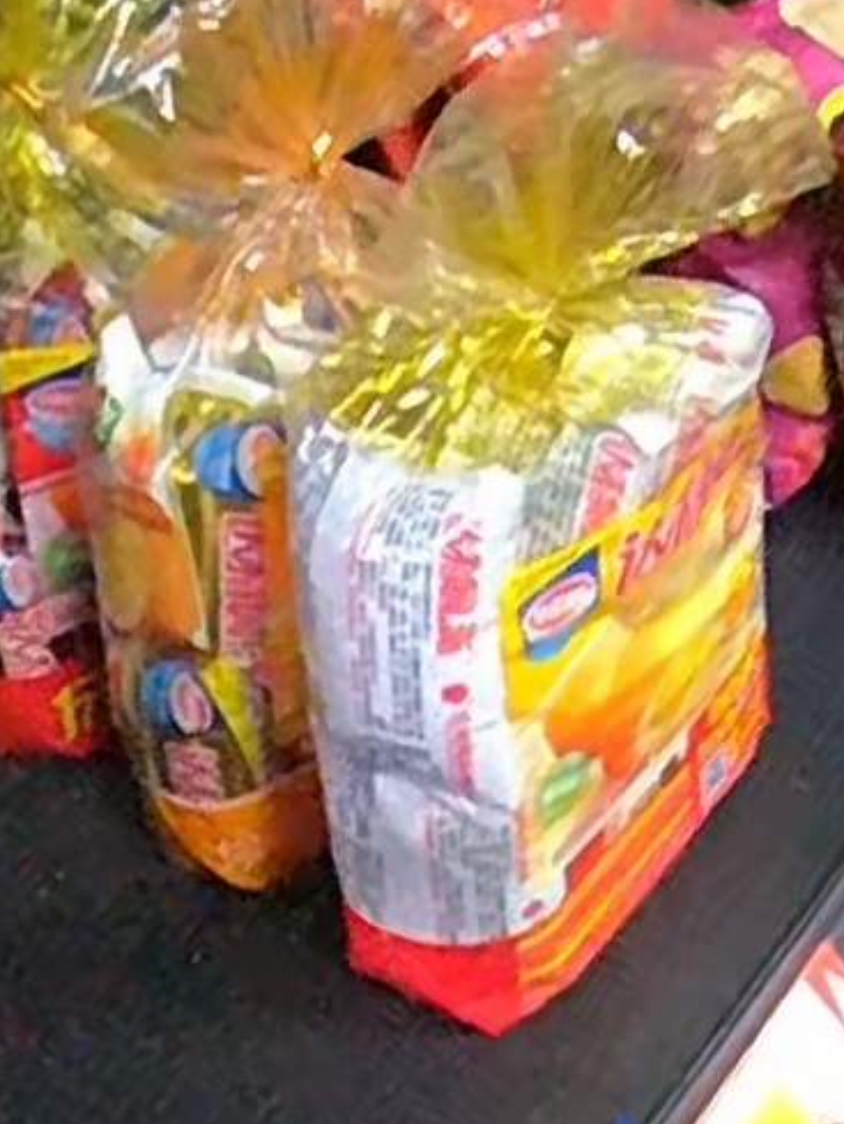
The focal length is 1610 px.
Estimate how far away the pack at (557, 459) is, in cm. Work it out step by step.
Endpoints: (596, 30), (479, 1032)
Actual span ≈ 28.5 cm
Span in pixels = √((596 - 479)² + (1032 - 30)²) = 1009 px
Distance = focal length × actual span / span in pixels = 1610 × 28.5 / 1009 = 45.5 cm
